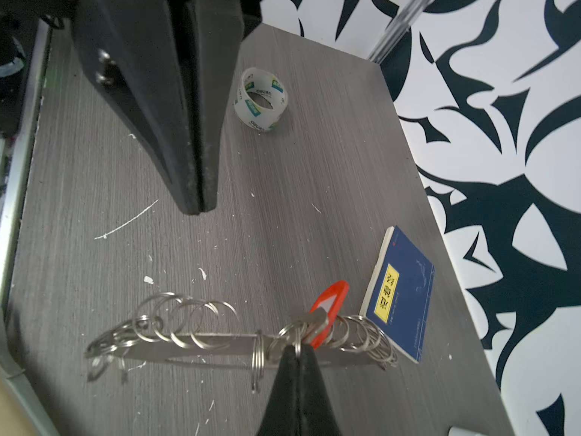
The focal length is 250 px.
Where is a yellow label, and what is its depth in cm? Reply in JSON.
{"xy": [388, 288], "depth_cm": 43.6}
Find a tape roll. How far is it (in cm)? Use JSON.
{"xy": [258, 81], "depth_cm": 46.5}
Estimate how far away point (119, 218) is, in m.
0.307
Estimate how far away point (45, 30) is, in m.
0.344
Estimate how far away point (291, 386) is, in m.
0.073
